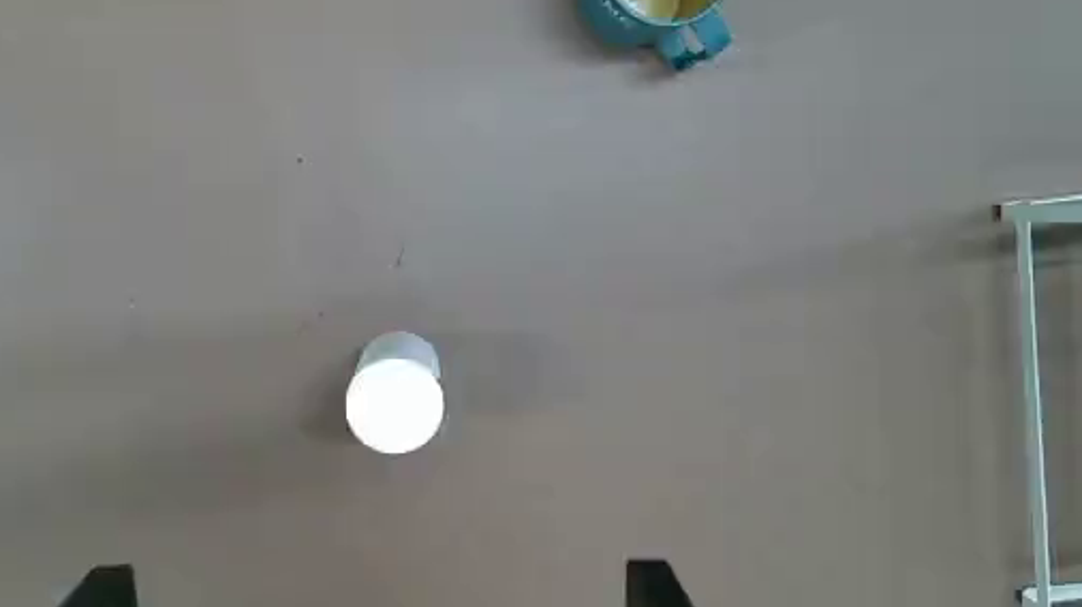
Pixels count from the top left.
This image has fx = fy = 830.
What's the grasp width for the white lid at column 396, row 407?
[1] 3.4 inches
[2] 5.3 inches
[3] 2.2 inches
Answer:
3
